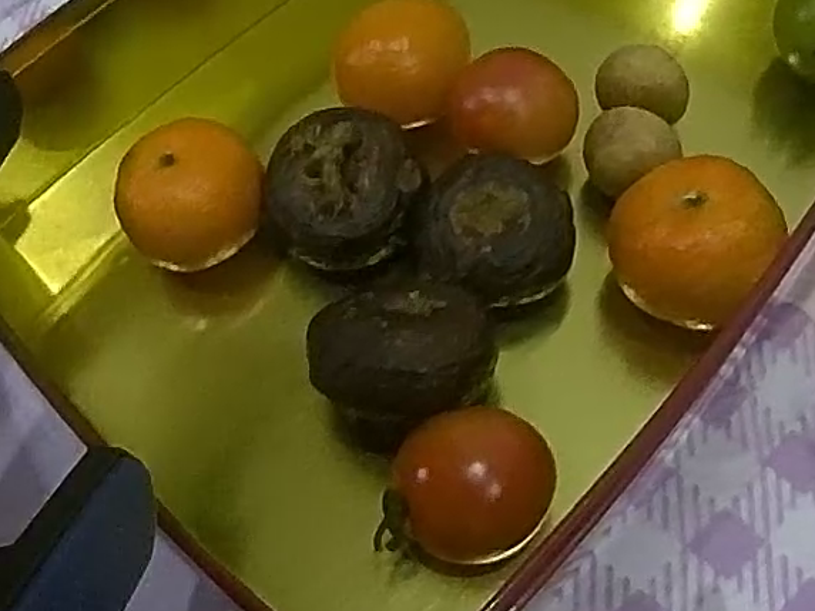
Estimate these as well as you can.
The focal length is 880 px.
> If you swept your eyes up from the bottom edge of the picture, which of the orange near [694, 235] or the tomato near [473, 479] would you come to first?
the tomato
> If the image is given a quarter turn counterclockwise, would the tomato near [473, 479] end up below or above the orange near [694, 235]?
below
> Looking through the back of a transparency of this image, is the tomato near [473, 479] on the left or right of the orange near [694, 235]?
right
